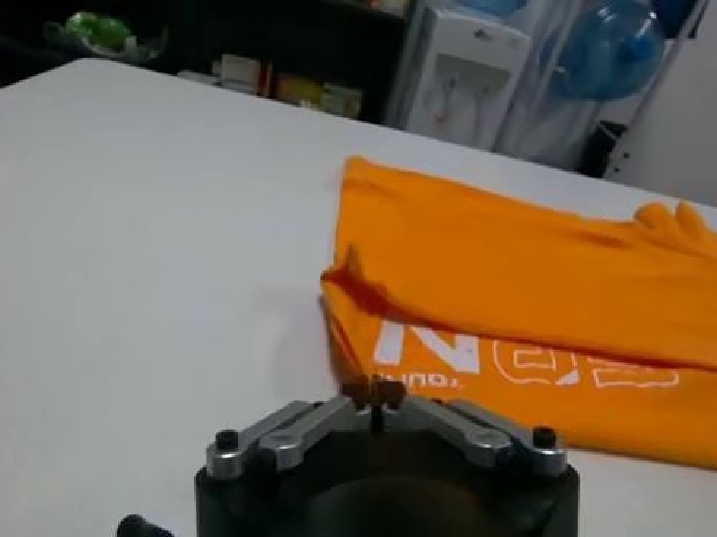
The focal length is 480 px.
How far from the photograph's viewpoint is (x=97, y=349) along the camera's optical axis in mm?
217

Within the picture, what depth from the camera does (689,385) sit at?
11.78 inches

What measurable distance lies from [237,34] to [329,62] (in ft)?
1.148

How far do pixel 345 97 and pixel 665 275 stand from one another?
59.66 inches

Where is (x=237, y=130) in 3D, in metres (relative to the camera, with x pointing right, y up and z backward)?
(-0.122, 0.138, -0.479)

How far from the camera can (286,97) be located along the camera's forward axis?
1770mm

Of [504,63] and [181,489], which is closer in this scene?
[181,489]

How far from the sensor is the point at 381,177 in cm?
44.2

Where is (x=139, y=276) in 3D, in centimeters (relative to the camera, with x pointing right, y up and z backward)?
(-12.3, -0.5, -26.5)

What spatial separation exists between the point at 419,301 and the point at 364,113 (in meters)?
1.644

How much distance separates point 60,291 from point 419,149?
16.53 inches

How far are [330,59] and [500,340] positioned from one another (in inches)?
67.61

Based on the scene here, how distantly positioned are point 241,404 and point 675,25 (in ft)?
5.779

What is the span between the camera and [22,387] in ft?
0.630

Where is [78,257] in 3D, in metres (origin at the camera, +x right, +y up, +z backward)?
(-0.159, 0.006, -0.267)

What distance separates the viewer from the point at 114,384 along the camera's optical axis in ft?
0.670

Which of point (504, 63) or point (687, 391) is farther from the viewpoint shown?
point (504, 63)

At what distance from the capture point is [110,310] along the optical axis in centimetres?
24.0

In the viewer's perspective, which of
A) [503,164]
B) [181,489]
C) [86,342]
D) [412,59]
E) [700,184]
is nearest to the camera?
[181,489]

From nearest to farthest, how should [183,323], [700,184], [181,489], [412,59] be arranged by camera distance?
[181,489] < [183,323] < [412,59] < [700,184]

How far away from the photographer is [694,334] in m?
0.348

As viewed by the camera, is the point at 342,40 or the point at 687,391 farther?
the point at 342,40

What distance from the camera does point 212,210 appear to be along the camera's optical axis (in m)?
0.342
